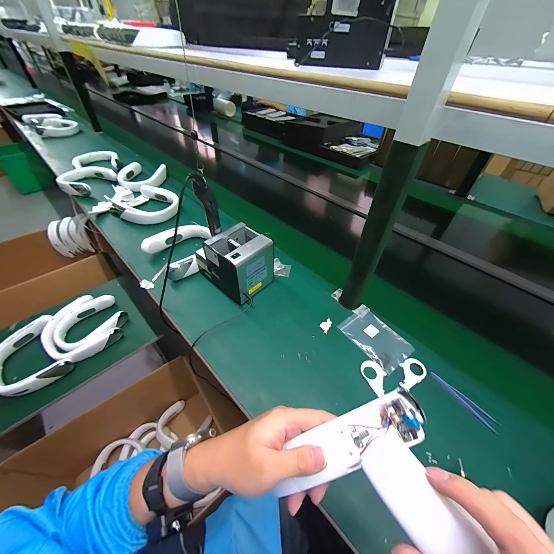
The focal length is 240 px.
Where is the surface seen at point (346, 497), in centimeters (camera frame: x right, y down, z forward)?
(10.9, 34.6, 37.7)

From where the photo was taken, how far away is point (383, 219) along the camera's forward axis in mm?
438

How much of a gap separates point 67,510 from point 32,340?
0.815 m

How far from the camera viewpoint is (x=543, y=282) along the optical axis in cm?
122.4

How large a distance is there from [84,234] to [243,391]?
5.342 ft

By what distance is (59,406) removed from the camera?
976mm

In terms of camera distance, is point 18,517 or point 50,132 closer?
point 18,517

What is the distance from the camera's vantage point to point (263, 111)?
198.6 cm

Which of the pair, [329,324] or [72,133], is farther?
[72,133]

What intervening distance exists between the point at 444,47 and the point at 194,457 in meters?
0.533

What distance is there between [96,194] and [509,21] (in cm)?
181.8

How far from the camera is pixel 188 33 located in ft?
3.640

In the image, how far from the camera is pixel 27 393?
702 mm

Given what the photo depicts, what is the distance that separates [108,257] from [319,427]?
4.957ft

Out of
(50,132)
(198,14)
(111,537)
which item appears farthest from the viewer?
(50,132)

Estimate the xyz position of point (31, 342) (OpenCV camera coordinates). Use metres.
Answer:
(-0.834, 0.221, 0.813)

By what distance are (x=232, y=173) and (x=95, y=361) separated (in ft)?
6.536

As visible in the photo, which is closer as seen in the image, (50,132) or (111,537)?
(111,537)

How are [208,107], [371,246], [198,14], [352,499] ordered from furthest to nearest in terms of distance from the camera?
[208,107]
[198,14]
[371,246]
[352,499]

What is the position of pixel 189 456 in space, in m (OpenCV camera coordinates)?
(-0.092, 0.189, 0.252)

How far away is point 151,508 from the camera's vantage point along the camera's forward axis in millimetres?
247

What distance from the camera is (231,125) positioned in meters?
2.150

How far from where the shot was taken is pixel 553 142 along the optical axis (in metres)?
0.287
